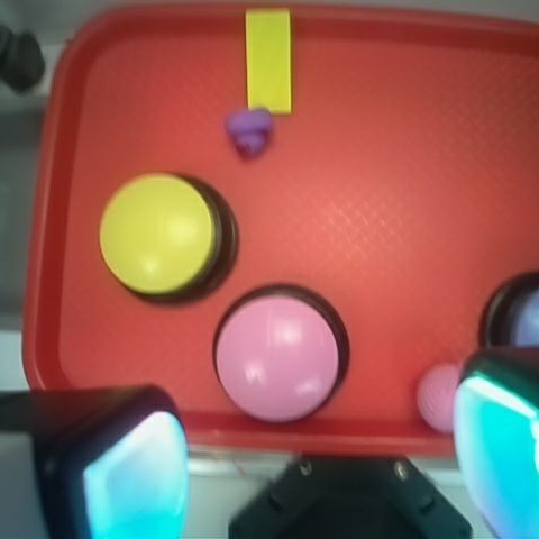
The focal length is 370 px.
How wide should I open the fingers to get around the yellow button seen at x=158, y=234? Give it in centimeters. roughly 7 cm
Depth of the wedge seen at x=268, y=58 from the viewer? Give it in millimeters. roughly 239 mm
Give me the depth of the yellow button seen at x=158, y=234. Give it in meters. roughly 0.21 m
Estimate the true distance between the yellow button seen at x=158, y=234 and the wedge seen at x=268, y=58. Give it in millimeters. roughly 136 mm
